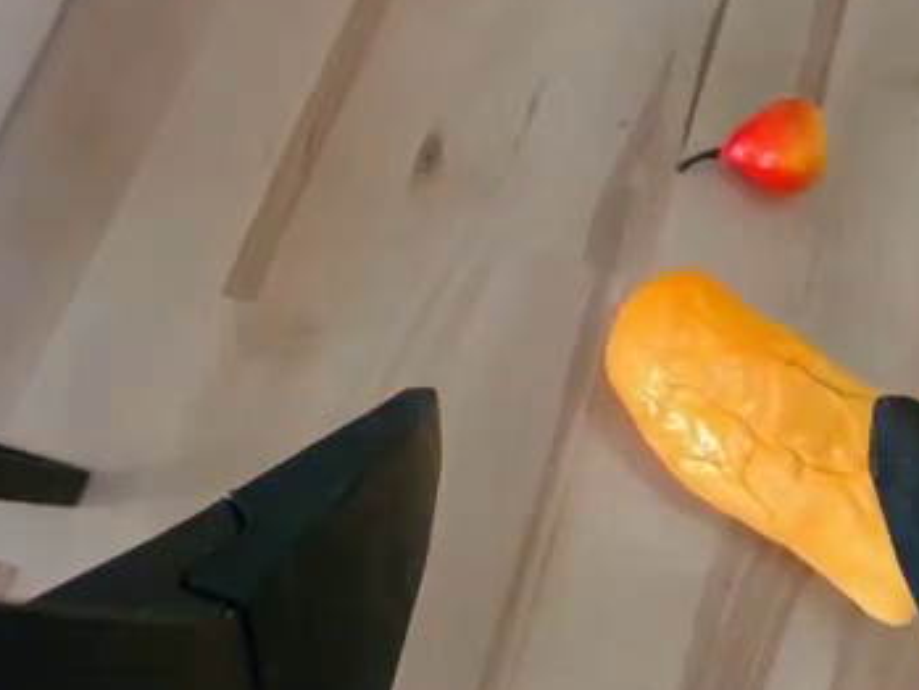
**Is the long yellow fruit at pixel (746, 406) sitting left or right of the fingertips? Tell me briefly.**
From what I can see, right.

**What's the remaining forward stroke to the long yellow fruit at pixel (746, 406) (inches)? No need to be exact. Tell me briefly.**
4 in or so.

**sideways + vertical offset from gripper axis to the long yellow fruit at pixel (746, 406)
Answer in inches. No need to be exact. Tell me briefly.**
The gripper should go 1 in right and 2 in down.

